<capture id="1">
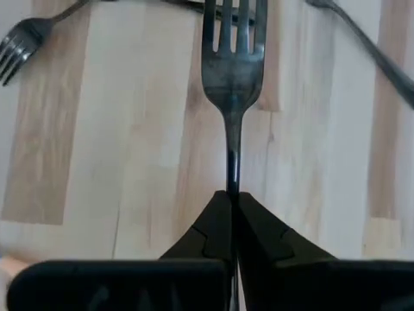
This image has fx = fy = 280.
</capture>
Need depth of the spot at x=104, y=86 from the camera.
23.1 cm
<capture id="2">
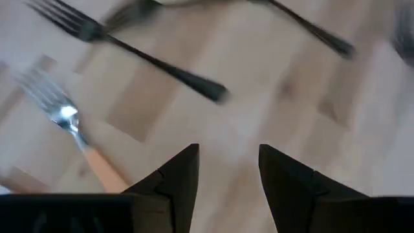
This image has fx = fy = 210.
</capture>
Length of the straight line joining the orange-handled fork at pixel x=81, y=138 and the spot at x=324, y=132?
23.6 cm
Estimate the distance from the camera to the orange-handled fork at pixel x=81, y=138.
19.3 cm
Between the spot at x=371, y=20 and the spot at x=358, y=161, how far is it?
16.4 cm
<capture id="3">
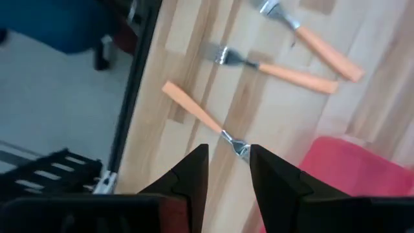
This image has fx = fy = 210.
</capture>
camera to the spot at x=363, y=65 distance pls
29.0 cm
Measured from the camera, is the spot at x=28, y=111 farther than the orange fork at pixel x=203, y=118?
yes
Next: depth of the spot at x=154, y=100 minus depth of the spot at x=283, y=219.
25.2 cm
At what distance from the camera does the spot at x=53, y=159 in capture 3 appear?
48.6 cm
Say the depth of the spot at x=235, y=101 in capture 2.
21.1 cm
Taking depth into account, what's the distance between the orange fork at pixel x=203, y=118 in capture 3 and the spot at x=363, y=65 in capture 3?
23.9 cm
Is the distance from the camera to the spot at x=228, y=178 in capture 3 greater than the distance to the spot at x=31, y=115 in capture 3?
no
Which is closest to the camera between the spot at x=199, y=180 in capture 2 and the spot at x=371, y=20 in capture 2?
the spot at x=199, y=180 in capture 2
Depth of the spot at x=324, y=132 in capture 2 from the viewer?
21.2 cm
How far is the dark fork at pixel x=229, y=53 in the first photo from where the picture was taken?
10.4 cm
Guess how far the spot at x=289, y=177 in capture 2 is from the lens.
7.5 cm
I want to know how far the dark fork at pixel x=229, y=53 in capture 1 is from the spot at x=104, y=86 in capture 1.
15.9 cm
